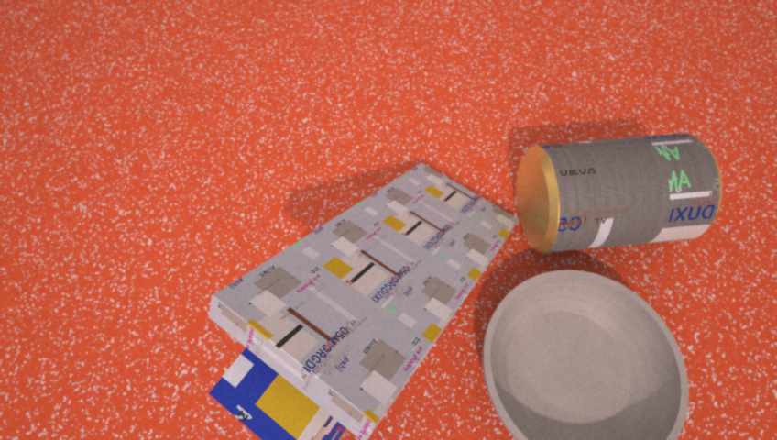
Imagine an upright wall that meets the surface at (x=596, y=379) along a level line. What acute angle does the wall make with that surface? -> 90 deg
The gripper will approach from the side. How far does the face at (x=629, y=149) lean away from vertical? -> 70 deg
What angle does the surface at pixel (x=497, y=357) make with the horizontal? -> 44 deg
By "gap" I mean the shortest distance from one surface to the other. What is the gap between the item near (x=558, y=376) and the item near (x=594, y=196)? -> 0.6 in
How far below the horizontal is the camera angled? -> 65 deg
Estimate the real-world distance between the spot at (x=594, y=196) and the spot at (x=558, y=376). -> 4.7 in
